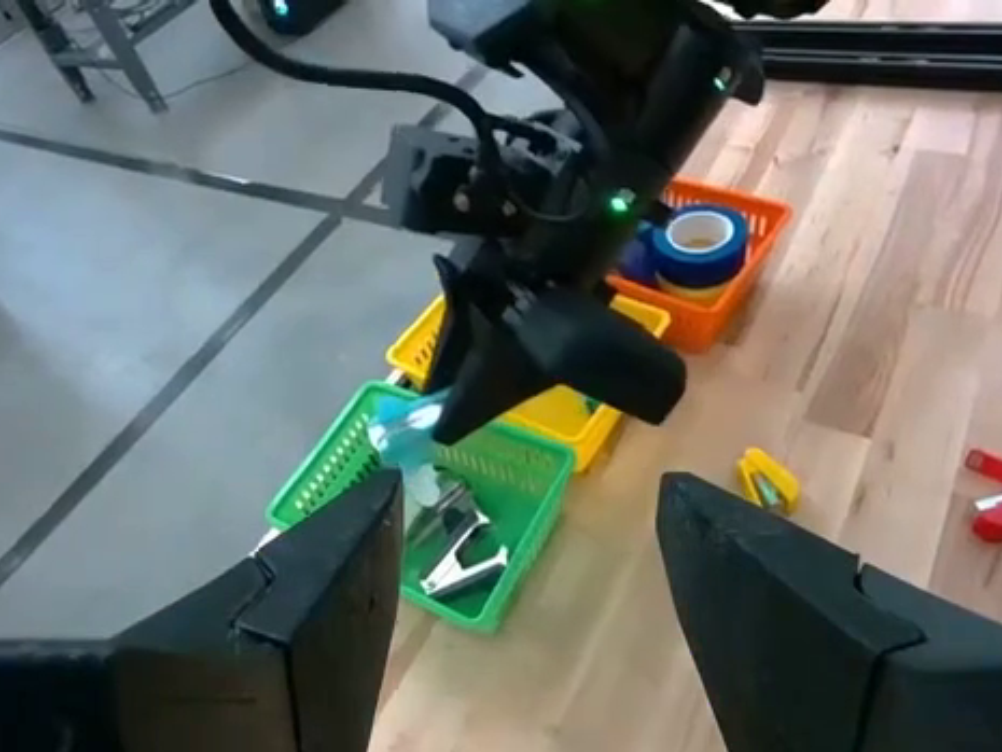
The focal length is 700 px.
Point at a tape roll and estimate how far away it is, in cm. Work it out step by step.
Pixel: (703, 240)
Endpoints: (653, 247), (746, 247)
Apparent size = 746 − 653 = 93 px
Physical size ≈ 6.0 cm
Distance from the camera = focal length × physical size ÷ apparent size = 700 × 6.0 ÷ 93 = 45.2 cm
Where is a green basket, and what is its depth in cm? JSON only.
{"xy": [511, 464], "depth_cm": 42.6}
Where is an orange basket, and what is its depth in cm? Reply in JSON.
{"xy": [697, 319], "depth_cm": 44.9}
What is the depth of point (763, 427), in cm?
43.1
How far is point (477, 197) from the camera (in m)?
0.264
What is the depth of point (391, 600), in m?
0.097
